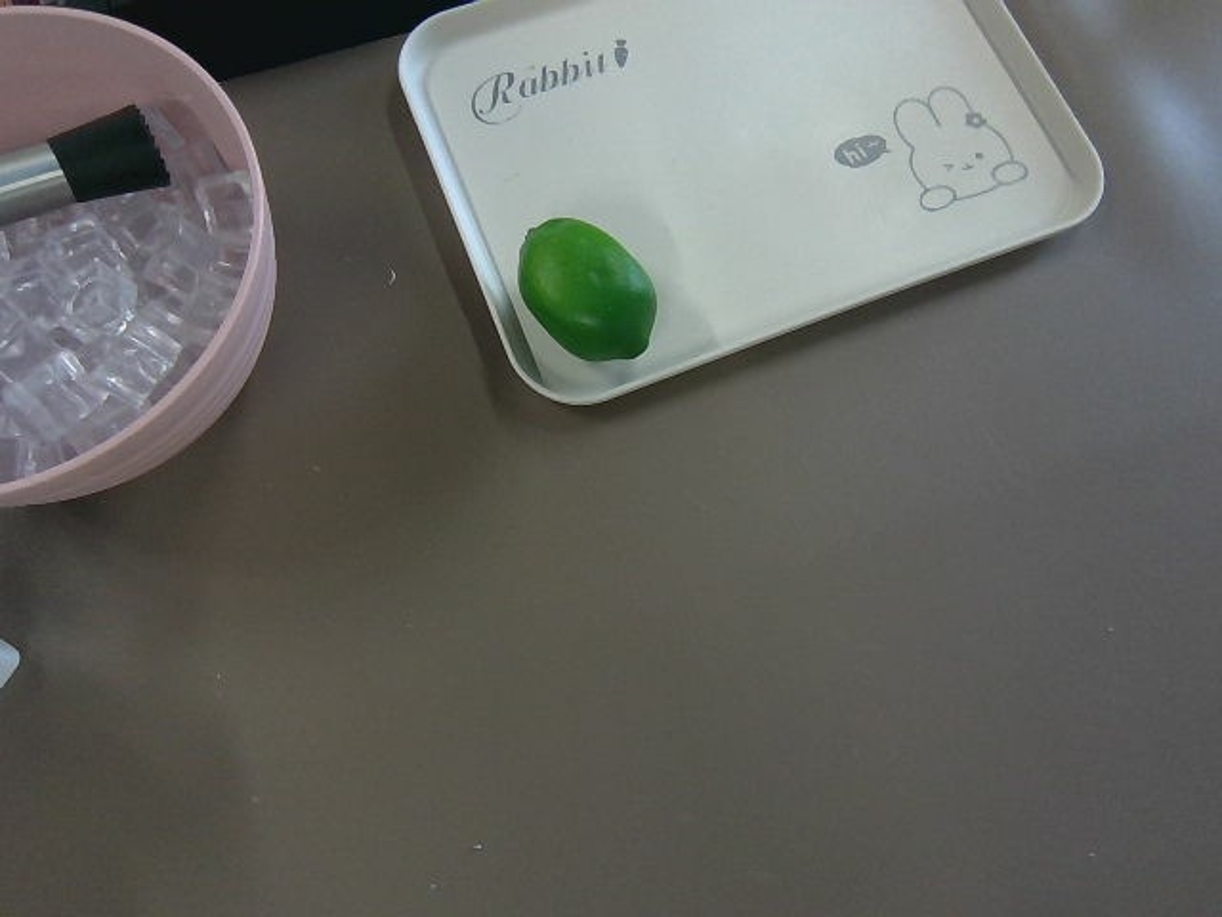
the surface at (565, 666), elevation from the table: 0.0 centimeters
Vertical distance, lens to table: 37.9 centimeters
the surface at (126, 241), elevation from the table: 6.1 centimeters
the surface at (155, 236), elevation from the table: 6.1 centimeters
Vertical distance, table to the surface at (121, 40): 9.5 centimeters
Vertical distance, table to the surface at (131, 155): 8.3 centimeters
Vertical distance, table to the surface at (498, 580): 0.0 centimeters
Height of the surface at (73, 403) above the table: 7.2 centimeters
